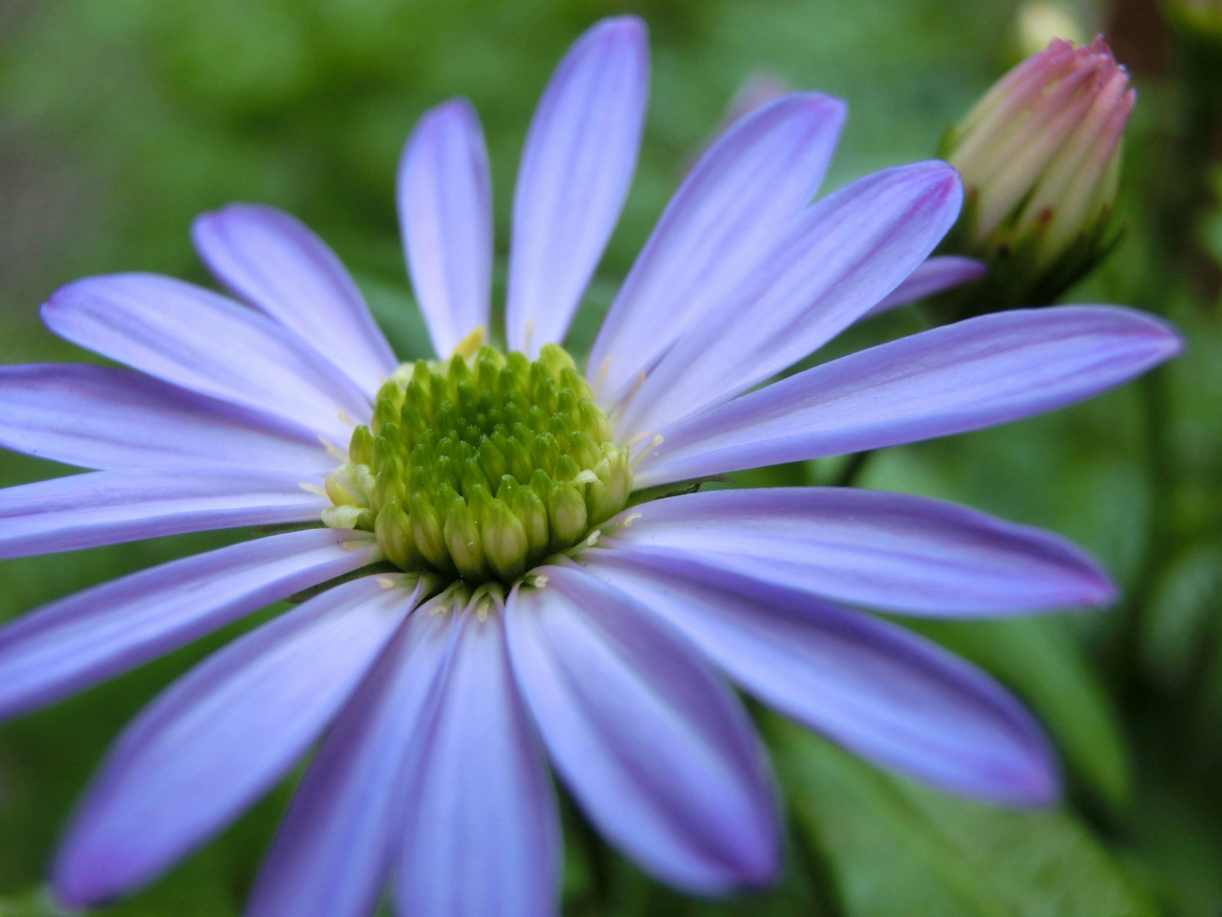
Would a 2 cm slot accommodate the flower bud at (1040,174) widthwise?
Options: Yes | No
Yes
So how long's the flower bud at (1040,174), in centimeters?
1.1 cm
